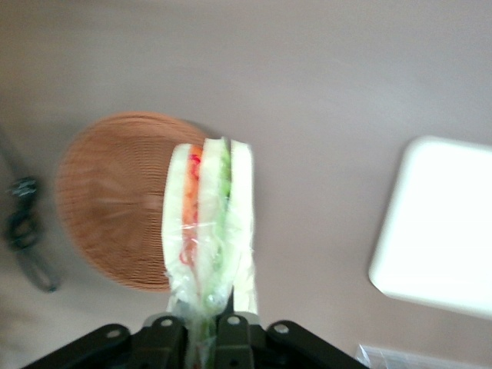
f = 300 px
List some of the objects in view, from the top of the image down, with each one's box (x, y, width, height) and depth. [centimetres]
brown wicker basket: [56, 112, 149, 179]; 50.0 cm
black cable: [0, 131, 59, 161]; 54.4 cm

